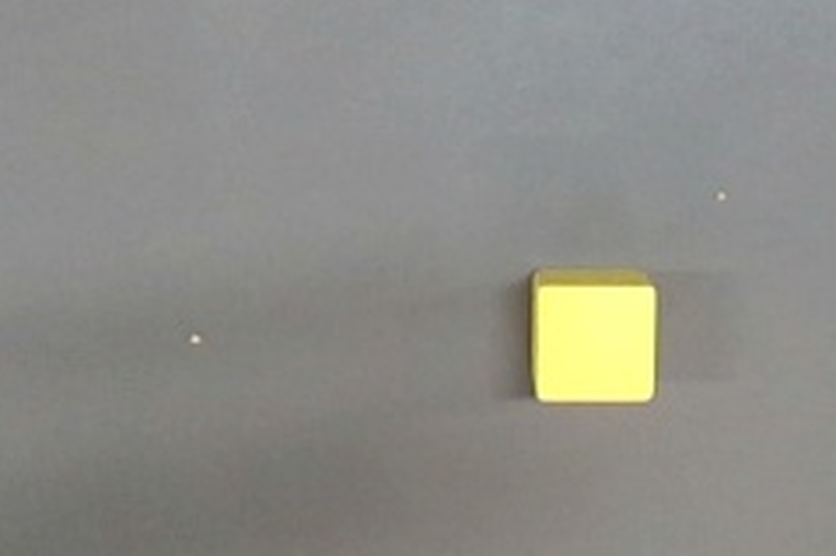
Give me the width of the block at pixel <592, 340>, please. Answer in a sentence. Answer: In reality, the block at pixel <592, 340> is 55 millimeters wide.
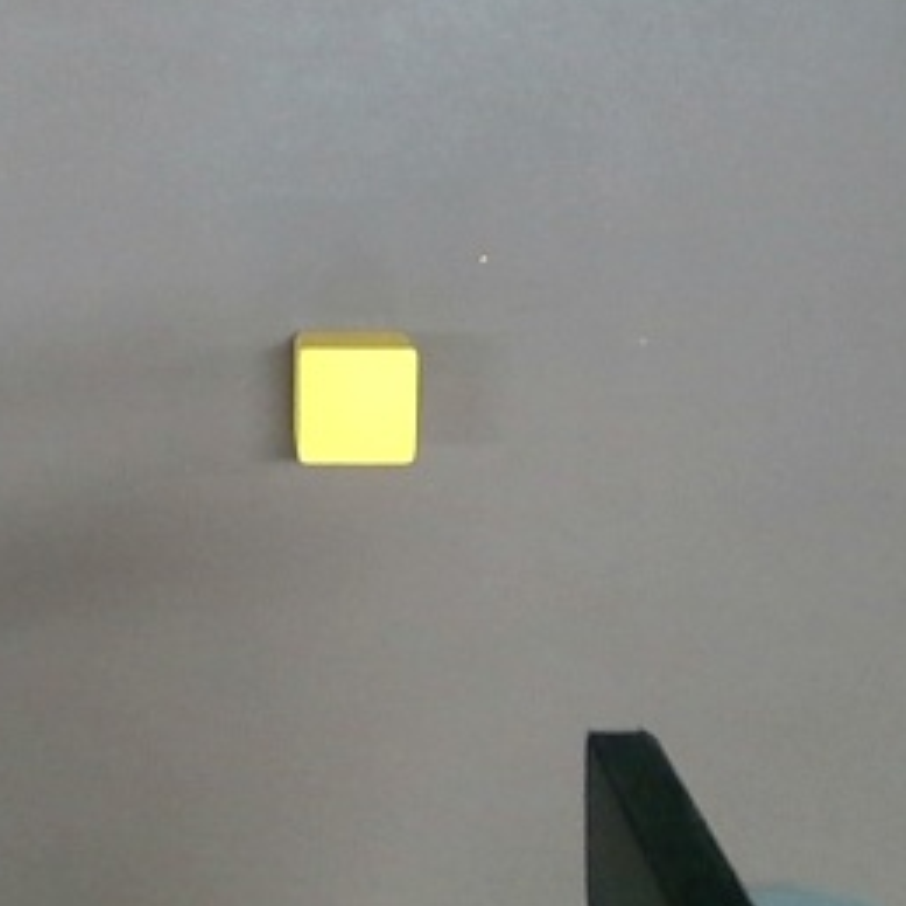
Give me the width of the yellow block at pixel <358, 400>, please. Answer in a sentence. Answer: In reality, the yellow block at pixel <358, 400> is 55 millimeters wide.
